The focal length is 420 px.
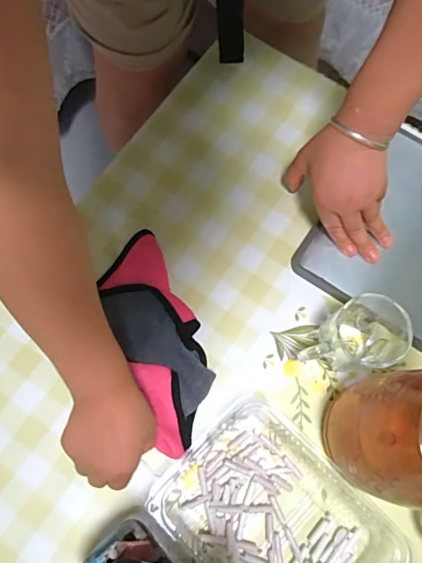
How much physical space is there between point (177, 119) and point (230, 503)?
48.6 centimetres

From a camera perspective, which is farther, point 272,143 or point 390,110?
point 272,143

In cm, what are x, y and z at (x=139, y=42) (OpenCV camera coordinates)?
(-9.5, -30.9, 58.9)

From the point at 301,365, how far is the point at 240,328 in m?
0.083

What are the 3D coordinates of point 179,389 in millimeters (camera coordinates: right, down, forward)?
(-34, 118, 451)

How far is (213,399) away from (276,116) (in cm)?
38.5

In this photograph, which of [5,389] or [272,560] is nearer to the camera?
[272,560]

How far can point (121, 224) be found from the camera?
1.740ft

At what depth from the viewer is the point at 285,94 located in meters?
0.613

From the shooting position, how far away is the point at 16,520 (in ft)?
1.365

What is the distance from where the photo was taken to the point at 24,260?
0.949ft

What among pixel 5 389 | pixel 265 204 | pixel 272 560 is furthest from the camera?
pixel 265 204

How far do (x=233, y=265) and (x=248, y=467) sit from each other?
0.238 metres

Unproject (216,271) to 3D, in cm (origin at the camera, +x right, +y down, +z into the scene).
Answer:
(0.6, -1.1, 52.7)

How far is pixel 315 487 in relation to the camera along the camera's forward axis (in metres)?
0.452

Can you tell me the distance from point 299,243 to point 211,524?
34.2cm

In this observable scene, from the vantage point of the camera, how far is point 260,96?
60.9 centimetres

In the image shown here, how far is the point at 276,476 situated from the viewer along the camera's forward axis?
44.4cm

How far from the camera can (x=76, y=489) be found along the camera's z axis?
0.428 meters

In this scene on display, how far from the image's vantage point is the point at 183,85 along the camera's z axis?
618 mm

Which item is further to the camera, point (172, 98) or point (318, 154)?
point (172, 98)

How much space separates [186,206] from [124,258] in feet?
0.359

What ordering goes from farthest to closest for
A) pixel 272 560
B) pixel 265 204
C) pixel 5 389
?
pixel 265 204, pixel 5 389, pixel 272 560
